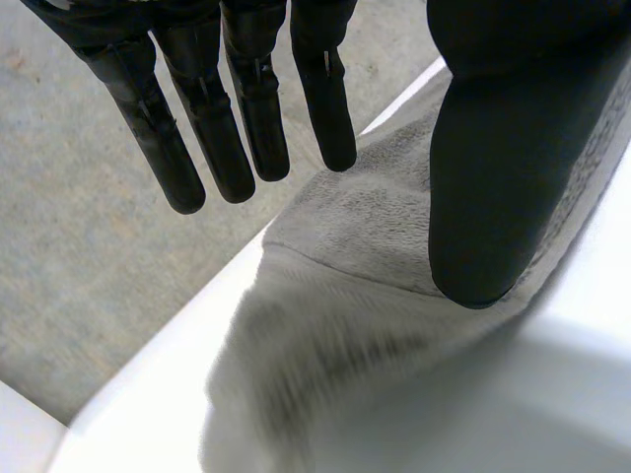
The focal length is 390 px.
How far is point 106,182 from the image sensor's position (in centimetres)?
57.5

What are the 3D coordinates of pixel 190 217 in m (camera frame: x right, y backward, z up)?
(-0.201, -0.621, 0.036)

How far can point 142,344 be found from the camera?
1.954 feet

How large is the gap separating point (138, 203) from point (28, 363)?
272 millimetres

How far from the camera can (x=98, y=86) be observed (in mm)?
566

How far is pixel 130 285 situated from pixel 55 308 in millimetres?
103

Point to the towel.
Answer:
(365, 227)

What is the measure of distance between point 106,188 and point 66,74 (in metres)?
0.170

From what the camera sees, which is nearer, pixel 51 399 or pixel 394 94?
pixel 51 399

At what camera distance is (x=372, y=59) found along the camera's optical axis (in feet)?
2.427

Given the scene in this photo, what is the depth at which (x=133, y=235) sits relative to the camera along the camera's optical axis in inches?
23.22

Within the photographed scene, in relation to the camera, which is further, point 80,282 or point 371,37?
point 371,37

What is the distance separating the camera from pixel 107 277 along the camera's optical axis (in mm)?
578

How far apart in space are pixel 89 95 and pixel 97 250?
0.229 meters

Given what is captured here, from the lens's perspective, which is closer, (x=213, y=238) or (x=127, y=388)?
(x=127, y=388)

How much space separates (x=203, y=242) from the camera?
629 millimetres

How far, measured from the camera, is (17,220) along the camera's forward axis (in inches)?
21.02

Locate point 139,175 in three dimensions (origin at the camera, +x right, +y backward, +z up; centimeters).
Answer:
(-27.1, -59.1, 9.8)
